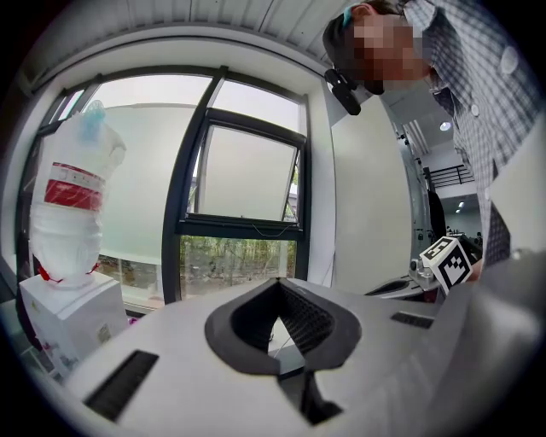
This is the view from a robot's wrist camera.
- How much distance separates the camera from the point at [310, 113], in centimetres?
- around 103.7 centimetres
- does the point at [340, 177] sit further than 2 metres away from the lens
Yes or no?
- no
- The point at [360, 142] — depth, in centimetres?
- around 58.2 centimetres
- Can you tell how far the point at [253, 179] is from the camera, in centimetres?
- around 100.5 centimetres
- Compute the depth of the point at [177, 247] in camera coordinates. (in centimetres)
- around 64.2 centimetres
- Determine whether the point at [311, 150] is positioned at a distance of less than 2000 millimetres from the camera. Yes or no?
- yes
